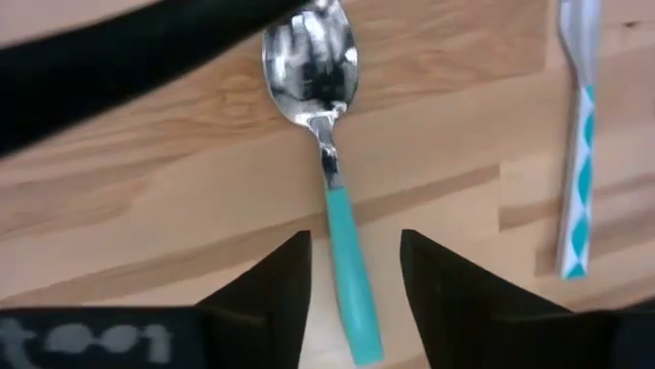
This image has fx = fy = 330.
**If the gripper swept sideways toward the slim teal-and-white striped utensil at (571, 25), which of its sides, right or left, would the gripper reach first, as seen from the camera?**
Left

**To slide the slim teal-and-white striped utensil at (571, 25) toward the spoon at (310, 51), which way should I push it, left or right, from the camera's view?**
Left

